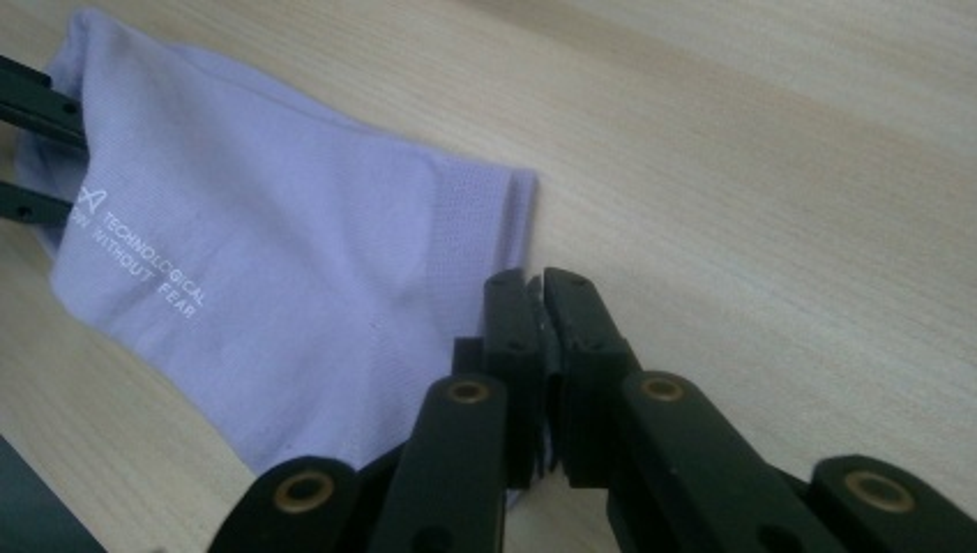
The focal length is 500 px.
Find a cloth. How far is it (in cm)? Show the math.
Pixel: (279, 247)
Endpoints: (195, 404), (309, 100)
Size in the image = sqrt((309 - 195)^2 + (404 - 100)^2) = 325 px
True size ≈ 9.3 cm
Distance from the camera = focal length * true size / size in the image = 500 * 9.3 / 325 = 14.3 cm
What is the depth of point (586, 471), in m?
0.078
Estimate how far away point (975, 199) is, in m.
0.108
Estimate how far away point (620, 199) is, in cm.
12.4
